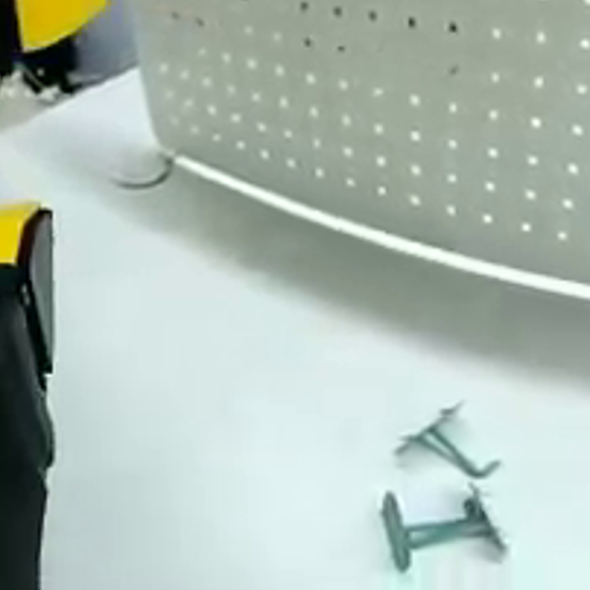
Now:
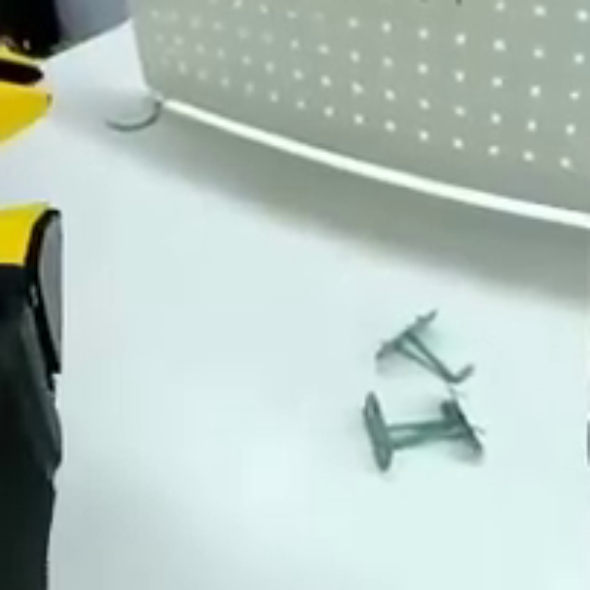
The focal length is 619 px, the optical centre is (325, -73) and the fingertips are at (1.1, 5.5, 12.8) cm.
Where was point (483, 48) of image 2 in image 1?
[517, 123]
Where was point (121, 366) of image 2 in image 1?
[124, 436]
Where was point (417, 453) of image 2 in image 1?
[437, 552]
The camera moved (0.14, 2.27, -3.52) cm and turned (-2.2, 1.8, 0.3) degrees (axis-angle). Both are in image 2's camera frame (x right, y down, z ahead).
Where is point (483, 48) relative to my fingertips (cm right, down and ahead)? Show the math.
Match in image 1: (517, 123)
Lens distortion: too large to triangulate
Estimated depth ≈ 36.8 cm
Right of the camera ≈ 9.7 cm
Down from the camera ≈ 7.5 cm
Offset = (right, down, depth) - fingertips = (9.7, 7.5, 36.8) - (1.1, 5.5, 12.8) = (8.6, 2.0, 24.0) cm
Would the fingertips close on that exact spot? no
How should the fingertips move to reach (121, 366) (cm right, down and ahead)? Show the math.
Match in image 1: (124, 436)
Lens distortion: too large to triangulate
Estimated depth ≈ 26.6 cm
Right of the camera ≈ -11.3 cm
Down from the camera ≈ 24.4 cm
Offset = (right, down, depth) - fingertips = (-11.3, 24.4, 26.6) - (1.1, 5.5, 12.8) = (-12.4, 18.9, 13.8) cm
Would the fingertips close on that exact spot? no
